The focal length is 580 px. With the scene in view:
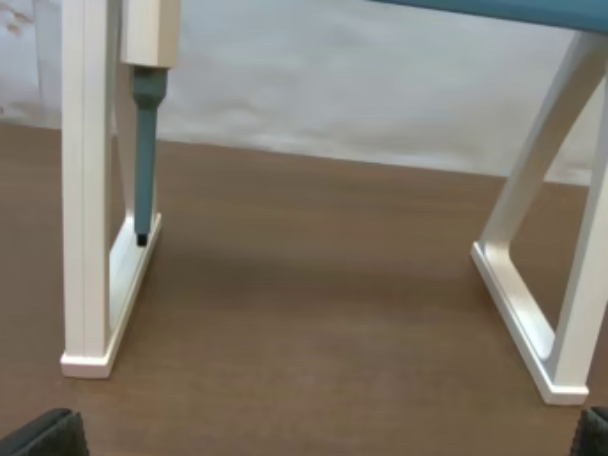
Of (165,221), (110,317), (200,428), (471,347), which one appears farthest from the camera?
(165,221)

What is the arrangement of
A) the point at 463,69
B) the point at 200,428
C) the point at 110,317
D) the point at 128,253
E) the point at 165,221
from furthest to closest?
1. the point at 463,69
2. the point at 165,221
3. the point at 128,253
4. the point at 110,317
5. the point at 200,428

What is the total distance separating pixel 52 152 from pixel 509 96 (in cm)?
45.7

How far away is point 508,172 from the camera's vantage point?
0.630 m

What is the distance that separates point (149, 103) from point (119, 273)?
146 mm

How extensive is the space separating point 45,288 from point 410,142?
1.275ft

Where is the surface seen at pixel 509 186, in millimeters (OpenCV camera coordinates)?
(154, -31, 426)

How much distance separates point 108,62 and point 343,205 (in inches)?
11.28

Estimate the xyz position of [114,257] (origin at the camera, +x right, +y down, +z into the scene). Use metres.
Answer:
(-0.128, 0.020, 0.399)

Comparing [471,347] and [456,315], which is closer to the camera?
[471,347]

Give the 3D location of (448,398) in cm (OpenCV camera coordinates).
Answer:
(8.6, 10.1, 33.7)

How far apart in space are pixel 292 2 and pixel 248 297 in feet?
1.003

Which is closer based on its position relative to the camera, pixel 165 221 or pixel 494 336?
pixel 494 336

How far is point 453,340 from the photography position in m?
0.384

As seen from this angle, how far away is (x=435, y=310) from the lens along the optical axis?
0.411 meters

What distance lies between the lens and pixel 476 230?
52.0 cm

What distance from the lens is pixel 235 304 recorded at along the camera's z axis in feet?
1.285

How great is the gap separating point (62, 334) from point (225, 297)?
0.340ft

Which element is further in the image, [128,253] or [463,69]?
[463,69]

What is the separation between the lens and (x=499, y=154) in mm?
621

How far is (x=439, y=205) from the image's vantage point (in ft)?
1.813

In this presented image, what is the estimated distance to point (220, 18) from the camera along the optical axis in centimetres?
56.1

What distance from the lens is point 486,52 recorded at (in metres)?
0.573
